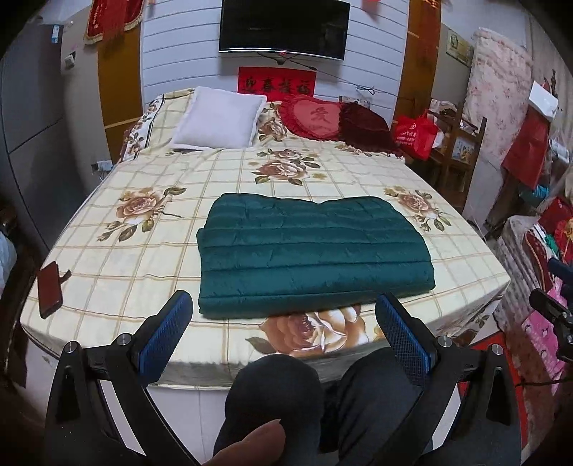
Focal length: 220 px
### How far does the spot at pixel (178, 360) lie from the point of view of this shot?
27.7 cm

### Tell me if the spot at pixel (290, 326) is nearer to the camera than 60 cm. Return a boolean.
true

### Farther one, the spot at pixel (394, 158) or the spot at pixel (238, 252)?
the spot at pixel (394, 158)

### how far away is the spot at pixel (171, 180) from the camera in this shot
67.4 cm

